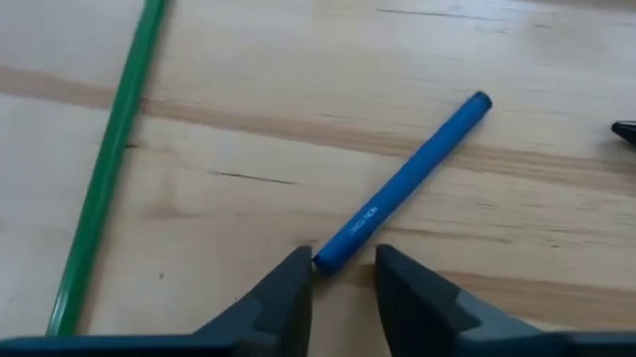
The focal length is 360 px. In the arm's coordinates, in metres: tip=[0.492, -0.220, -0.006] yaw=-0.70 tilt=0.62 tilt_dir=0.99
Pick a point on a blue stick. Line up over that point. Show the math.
Blue stick: pixel (331, 259)
Going straight down, the gripper lands at: (349, 259)
Gap right in the image ≈ -0.005 m
Gap up in the image ≈ 0.000 m
Image right, in the arm's axes = (cos(yaw), sin(yaw)) = (cos(-0.70), sin(-0.70)) = (0.765, -0.644)
Image up, in the arm's axes = (-sin(yaw), cos(yaw)) = (0.644, 0.765)
Move = gap right × image right + gap up × image up = -0.005 × (0.765, -0.644) + 0.000 × (0.644, 0.765) = (-0.004, 0.003) m
New position = tip + move = (0.492, -0.220) + (-0.004, 0.003) = (0.488, -0.217) m
Distance to move = √((-0.004)² + 0.003²) = 0.005 m
Lined up to begin with (within 0.02 m)? 0.005 < 0.02, so yes
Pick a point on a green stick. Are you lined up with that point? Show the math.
Green stick: pixel (100, 188)
Going straight down, the gripper lands at: (349, 259)
Gap right in the image ≈ -0.076 m
Gap up in the image ≈ 0.021 m
Image right, in the arm's axes = (cos(yaw), sin(yaw)) = (cos(-0.70), sin(-0.70)) = (0.765, -0.644)
Image up, in the arm's axes = (-sin(yaw), cos(yaw)) = (0.644, 0.765)
Move = gap right × image right + gap up × image up = -0.076 × (0.765, -0.644) + 0.021 × (0.644, 0.765) = (-0.045, 0.065) m
New position = tip + move = (0.492, -0.220) + (-0.045, 0.065) = (0.447, -0.155) m
Distance to move = √((-0.045)² + 0.065²) = 0.079 m
Lined up (within 0.02 m)? 0.079 ≥ 0.02, so no
